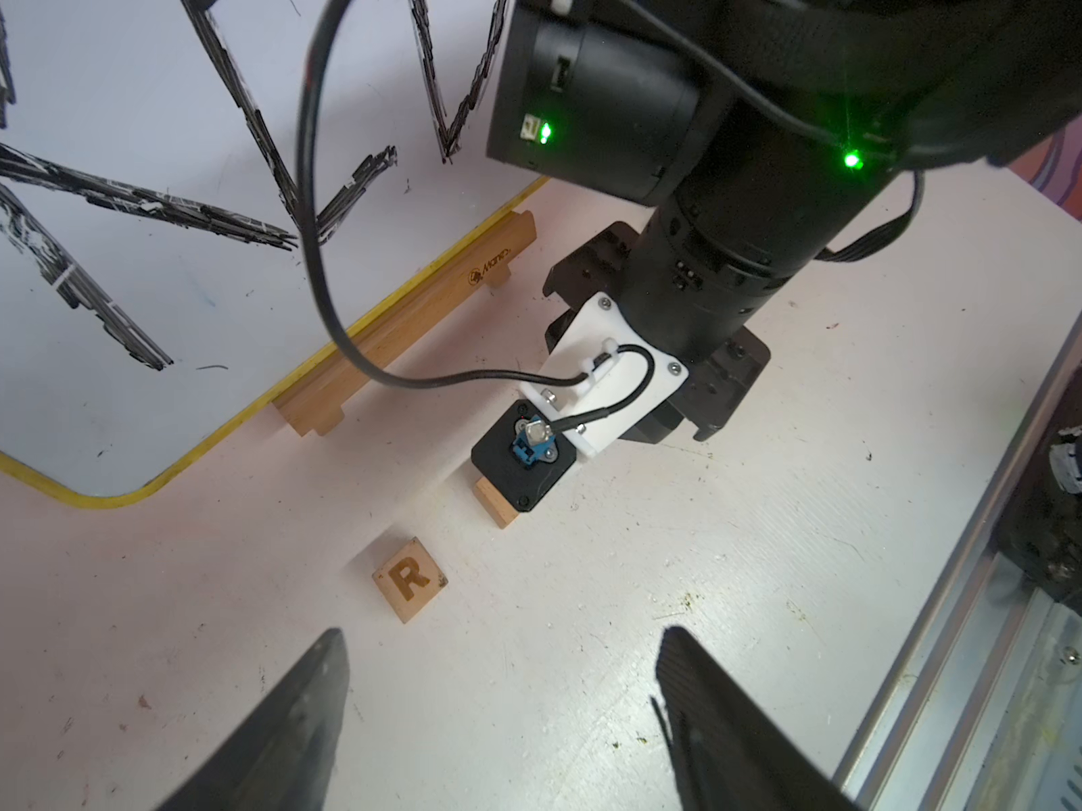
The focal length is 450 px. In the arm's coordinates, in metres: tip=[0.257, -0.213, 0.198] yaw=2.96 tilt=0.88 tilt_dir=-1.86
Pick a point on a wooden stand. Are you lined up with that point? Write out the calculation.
Wooden stand: at (310, 407)
Going straight down, the gripper lands at: (464, 623)
Offset right in the image ~ -0.089 m
Offset up in the image ~ 0.104 m
Image right, in the arm's axes = (cos(yaw), sin(yaw)) = (cos(2.96), sin(2.96)) = (-0.984, 0.181)
Image up, in the arm's axes = (-sin(yaw), cos(yaw)) = (-0.181, -0.984)
Move = offset right * image right + offset up * image up = -0.089 * (-0.984, 0.181) + 0.104 * (-0.181, -0.984) = (0.069, -0.118) m
New position = tip + move = (0.257, -0.213) + (0.069, -0.118) = (0.326, -0.331) m
Distance to move = sqrt(0.069**2 + (-0.118)**2) = 0.137 m
Lined up (within 0.02 m)? 0.137 >= 0.02, so no
